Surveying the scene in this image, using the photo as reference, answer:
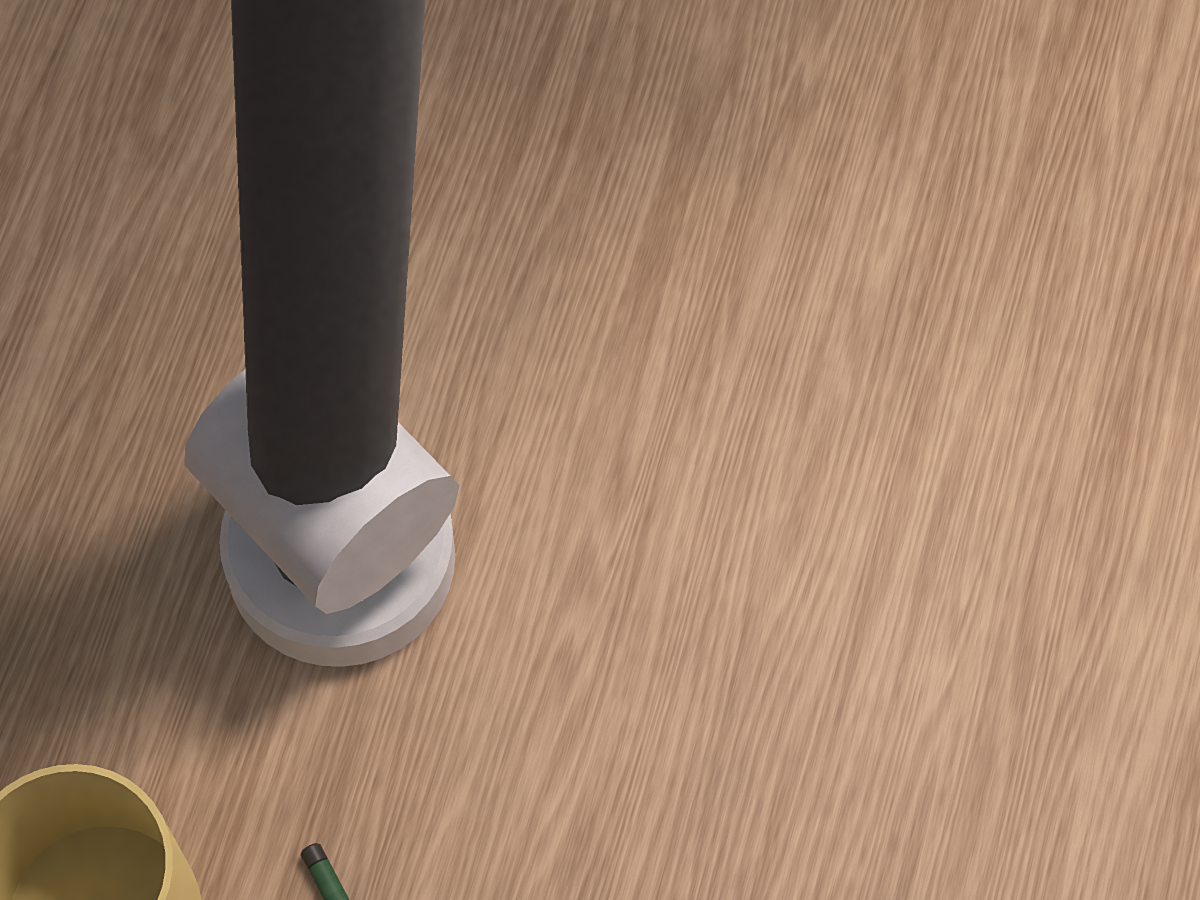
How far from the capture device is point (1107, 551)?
1.245m

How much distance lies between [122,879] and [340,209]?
1.323 feet

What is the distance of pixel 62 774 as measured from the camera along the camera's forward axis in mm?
1108

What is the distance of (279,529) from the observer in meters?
1.111

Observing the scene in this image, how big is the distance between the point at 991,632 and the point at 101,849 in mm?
417

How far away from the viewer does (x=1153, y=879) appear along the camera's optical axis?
3.881ft

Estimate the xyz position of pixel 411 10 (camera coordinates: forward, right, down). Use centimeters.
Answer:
(83.2, -5.9, -13.8)

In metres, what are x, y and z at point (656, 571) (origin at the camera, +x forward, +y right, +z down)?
(1.239, 0.026, 0.057)

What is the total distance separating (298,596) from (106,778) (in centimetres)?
13.4

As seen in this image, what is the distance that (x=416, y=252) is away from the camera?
4.281 ft

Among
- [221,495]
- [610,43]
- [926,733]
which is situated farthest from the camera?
[610,43]

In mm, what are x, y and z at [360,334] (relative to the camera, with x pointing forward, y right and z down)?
(986, -89, -43)

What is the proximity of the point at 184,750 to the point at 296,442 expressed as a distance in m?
0.215

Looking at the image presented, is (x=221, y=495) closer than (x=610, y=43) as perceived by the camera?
Yes

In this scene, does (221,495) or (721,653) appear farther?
(721,653)

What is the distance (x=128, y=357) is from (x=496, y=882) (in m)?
0.315

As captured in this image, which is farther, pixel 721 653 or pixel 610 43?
pixel 610 43

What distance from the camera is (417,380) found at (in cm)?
127.7

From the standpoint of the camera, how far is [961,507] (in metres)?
1.253

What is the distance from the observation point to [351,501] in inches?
43.20

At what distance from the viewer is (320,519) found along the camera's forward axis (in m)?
1.100

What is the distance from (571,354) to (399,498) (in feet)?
0.677

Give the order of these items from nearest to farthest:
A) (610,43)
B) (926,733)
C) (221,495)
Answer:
(221,495) → (926,733) → (610,43)
